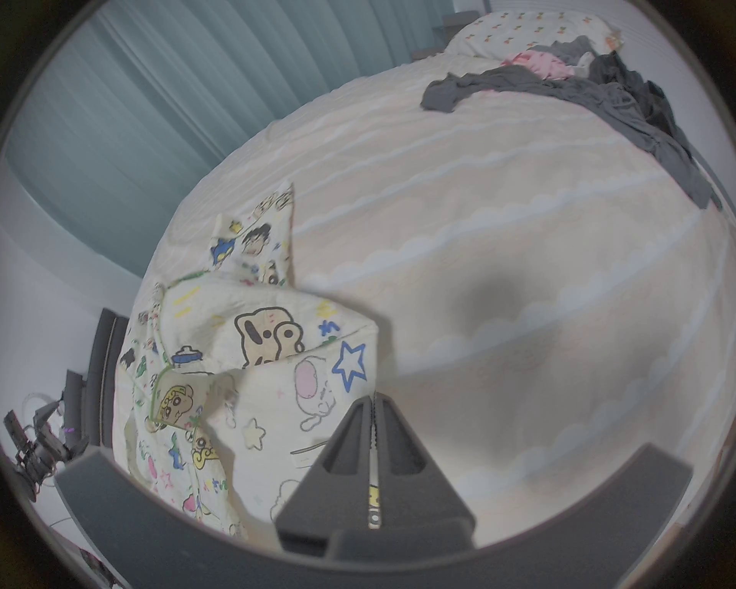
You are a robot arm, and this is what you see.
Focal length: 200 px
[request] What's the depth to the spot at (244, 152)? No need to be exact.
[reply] about 60 cm
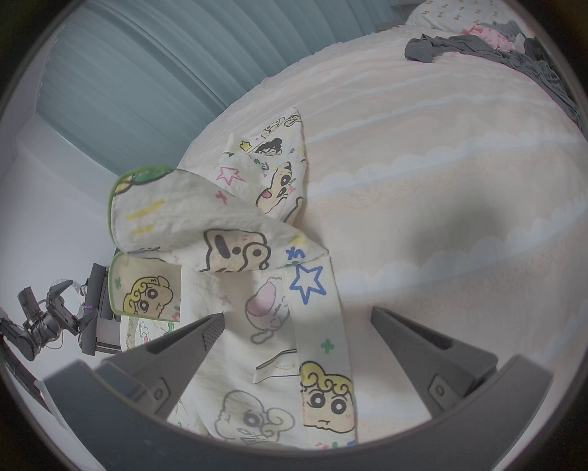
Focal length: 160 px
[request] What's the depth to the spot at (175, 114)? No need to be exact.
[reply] about 96 cm
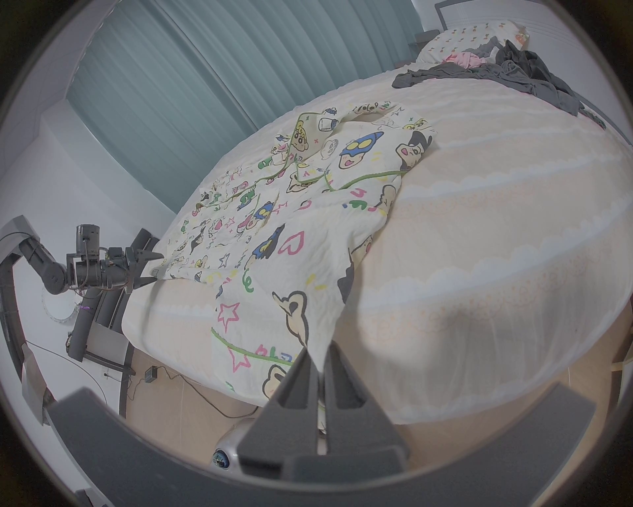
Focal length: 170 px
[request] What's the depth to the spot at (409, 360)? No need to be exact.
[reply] about 7 cm
